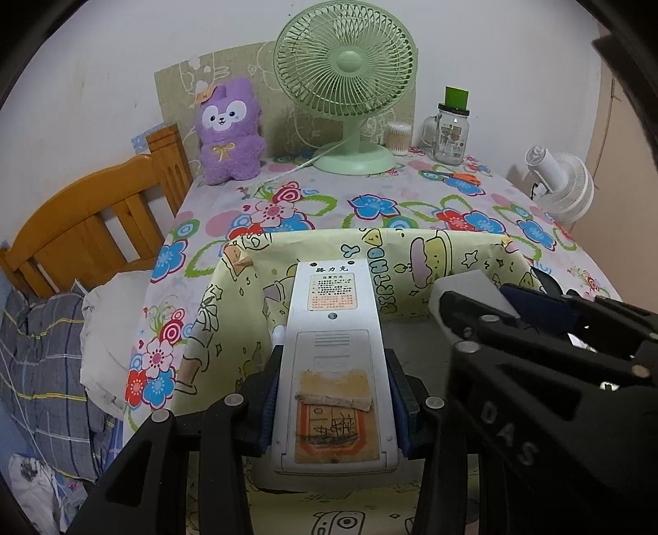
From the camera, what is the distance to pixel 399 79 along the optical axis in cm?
27.7

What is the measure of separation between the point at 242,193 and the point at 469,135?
0.65 metres

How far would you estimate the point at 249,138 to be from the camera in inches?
15.62

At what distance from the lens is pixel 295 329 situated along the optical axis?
0.366ft

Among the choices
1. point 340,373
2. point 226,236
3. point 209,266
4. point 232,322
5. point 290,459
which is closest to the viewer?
point 290,459

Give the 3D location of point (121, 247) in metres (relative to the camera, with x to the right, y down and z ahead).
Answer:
(-0.601, -0.116, 0.534)

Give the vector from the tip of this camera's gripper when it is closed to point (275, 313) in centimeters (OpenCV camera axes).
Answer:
(-4.3, -1.4, 6.2)

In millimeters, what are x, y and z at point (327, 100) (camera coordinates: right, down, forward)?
(-5, -277, 301)

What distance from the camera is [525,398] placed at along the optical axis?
0.126 feet

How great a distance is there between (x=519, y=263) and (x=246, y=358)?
0.608 feet

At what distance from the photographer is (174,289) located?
254 millimetres

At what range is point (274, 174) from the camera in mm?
446

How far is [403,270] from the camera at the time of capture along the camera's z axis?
0.532 feet

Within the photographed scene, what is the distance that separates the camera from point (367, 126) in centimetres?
51.6

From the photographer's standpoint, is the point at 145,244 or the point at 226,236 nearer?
the point at 226,236

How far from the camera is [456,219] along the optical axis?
328 mm

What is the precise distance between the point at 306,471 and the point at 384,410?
3.4cm

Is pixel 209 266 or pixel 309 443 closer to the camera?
pixel 309 443

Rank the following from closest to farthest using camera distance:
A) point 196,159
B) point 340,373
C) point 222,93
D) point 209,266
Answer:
point 340,373
point 209,266
point 222,93
point 196,159

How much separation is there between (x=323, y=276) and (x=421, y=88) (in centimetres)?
62.1

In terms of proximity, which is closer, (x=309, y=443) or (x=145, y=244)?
(x=309, y=443)

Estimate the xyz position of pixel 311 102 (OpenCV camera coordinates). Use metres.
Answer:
(-0.030, -0.282, 0.309)

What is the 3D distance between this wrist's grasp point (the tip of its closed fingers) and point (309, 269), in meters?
0.05

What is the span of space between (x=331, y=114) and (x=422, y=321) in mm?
337

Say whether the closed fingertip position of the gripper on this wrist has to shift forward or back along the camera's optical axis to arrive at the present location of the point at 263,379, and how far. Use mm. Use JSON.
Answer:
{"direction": "back", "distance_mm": 41}

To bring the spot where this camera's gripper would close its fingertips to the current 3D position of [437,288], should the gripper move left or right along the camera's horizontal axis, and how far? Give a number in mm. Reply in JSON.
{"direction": "right", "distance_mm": 61}

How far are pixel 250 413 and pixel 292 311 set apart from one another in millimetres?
57
